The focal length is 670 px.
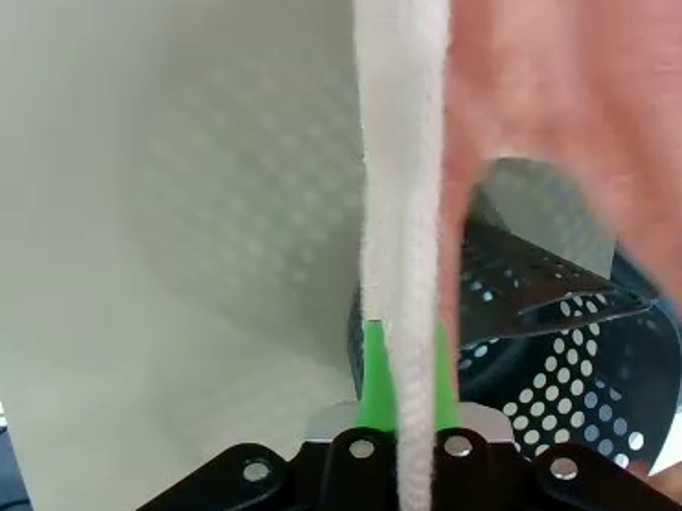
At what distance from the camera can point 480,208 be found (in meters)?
0.576

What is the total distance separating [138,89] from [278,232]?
6.38 inches

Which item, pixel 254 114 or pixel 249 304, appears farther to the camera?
pixel 249 304

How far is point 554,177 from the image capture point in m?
0.580

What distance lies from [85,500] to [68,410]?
0.113 metres

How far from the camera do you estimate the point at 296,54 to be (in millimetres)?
492

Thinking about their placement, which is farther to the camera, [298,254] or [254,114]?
[298,254]

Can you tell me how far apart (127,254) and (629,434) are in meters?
0.438

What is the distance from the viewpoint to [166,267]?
0.535 metres

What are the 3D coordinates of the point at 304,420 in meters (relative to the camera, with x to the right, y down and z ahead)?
(-0.036, 0.157, 0.621)

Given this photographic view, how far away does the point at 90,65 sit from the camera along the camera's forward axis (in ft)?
1.515

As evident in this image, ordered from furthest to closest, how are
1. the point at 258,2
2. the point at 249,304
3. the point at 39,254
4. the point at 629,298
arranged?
the point at 249,304
the point at 39,254
the point at 258,2
the point at 629,298

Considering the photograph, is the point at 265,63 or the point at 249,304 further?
the point at 249,304

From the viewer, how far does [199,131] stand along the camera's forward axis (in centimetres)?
49.9

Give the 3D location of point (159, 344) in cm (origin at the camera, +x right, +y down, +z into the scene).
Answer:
(-15.8, 7.9, 56.0)

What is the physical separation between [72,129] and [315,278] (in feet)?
0.772

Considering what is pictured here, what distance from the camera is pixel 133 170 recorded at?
1.638 feet

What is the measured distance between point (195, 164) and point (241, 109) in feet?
0.185

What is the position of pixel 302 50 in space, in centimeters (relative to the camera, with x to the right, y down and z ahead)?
(-3.1, -15.6, 49.2)

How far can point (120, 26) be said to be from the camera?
456 millimetres

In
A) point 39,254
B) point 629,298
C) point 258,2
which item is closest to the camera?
point 629,298

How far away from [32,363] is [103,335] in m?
0.074

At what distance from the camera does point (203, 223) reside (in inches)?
20.78
